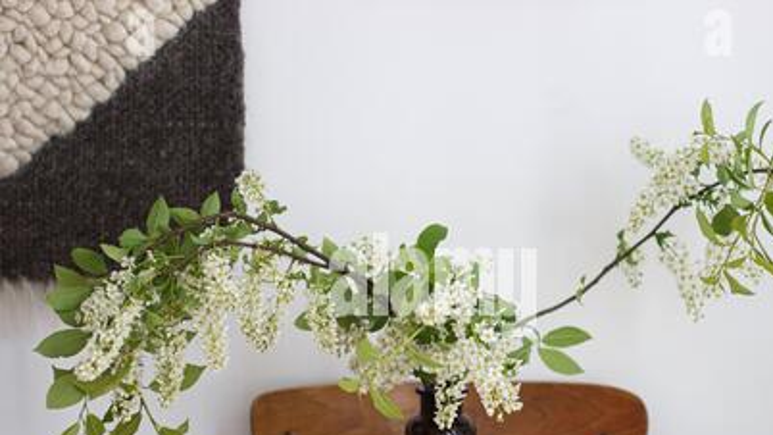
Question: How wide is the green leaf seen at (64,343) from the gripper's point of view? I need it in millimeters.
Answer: I'd put it at 24 mm.

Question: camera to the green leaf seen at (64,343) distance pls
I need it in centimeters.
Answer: Roughly 169.9 cm from the viewpoint.

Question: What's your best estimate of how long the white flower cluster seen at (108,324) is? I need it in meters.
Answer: Around 0.113 m, longest side.

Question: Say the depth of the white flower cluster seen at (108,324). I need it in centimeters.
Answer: 167.5 cm, roughly.

